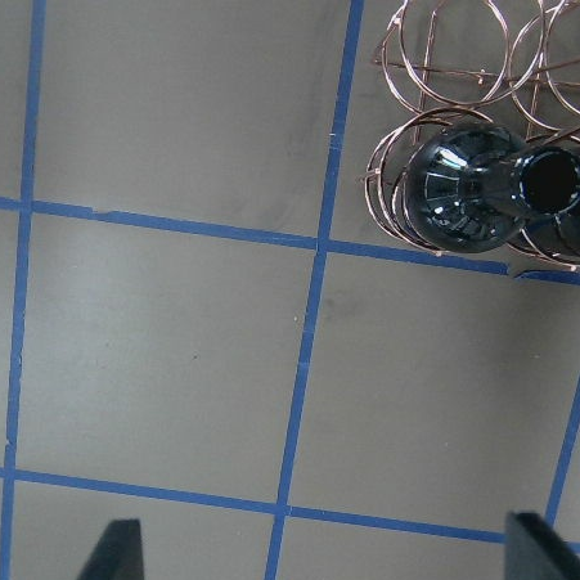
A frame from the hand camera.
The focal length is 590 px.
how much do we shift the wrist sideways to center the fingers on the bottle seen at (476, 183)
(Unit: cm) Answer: I'd say 8.4 centimeters to the right.
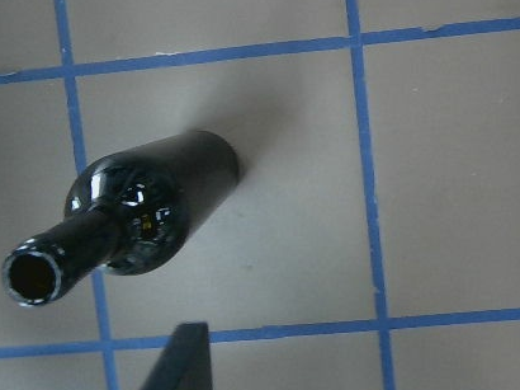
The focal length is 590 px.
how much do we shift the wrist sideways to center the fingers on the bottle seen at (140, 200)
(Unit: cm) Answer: I'd say 12.4 centimeters to the left.
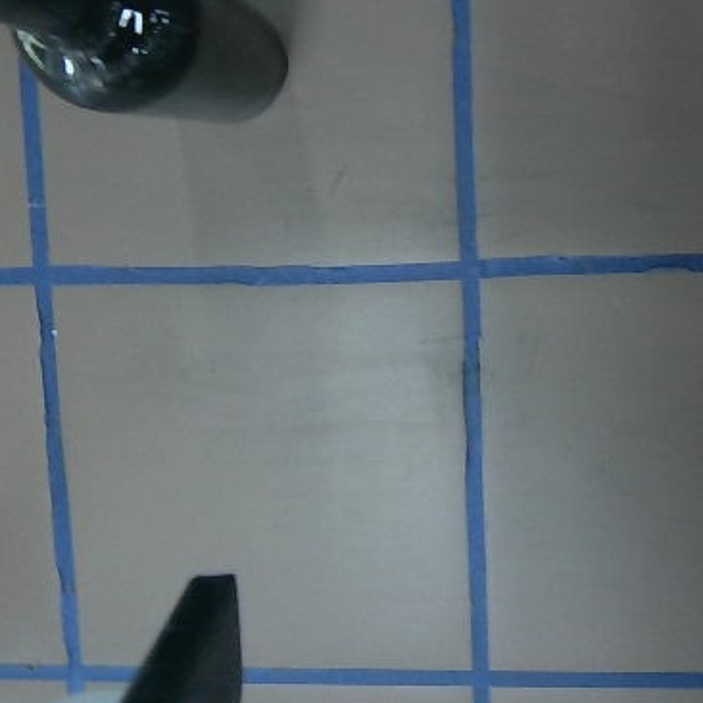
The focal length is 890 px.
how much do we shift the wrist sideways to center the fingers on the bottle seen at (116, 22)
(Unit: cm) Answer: I'd say 12.1 centimeters to the left.
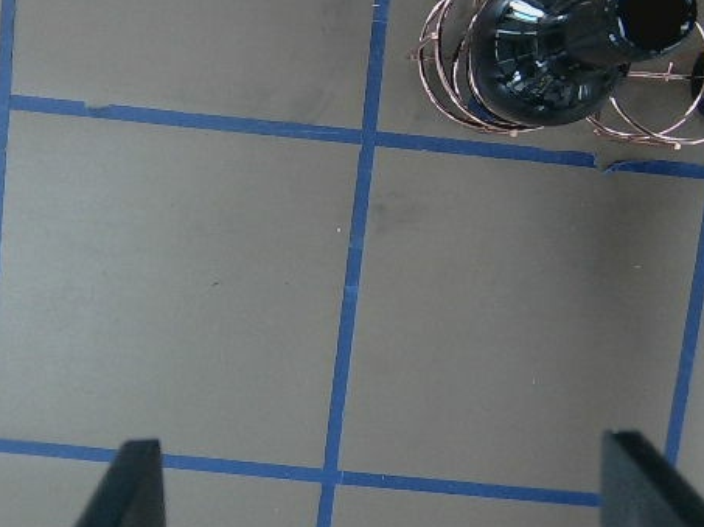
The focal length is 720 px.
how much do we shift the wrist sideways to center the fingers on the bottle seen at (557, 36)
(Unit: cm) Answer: I'd say 7.8 centimeters to the right.
